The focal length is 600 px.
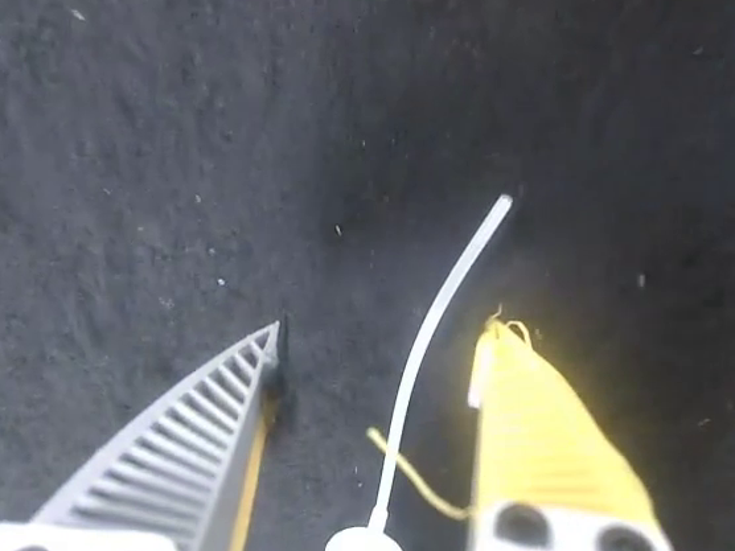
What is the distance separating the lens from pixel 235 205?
0.152 m

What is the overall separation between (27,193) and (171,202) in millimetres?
36

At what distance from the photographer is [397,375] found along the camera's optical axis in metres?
0.166

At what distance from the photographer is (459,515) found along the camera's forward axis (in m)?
0.178

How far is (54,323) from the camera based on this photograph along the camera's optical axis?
0.159 meters

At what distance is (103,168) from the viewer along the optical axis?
0.148m

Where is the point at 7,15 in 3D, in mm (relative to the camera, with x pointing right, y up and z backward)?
(-85, 62, -138)

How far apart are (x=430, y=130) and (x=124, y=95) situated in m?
0.075

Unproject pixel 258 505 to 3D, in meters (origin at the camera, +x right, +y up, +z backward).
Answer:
(-0.032, -0.067, -0.176)

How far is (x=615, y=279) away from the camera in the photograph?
0.523 ft

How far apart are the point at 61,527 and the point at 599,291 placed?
0.134m

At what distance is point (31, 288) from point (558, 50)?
5.76 inches

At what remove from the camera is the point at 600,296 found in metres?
0.161

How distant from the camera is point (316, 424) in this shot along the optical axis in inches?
6.68

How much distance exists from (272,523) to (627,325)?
115 mm

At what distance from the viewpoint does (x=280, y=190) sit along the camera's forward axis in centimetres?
15.1

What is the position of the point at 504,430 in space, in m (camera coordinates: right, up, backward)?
(0.023, -0.025, -0.100)

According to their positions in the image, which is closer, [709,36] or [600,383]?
[709,36]

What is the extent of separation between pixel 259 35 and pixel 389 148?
0.041 m

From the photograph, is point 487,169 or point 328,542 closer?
point 487,169
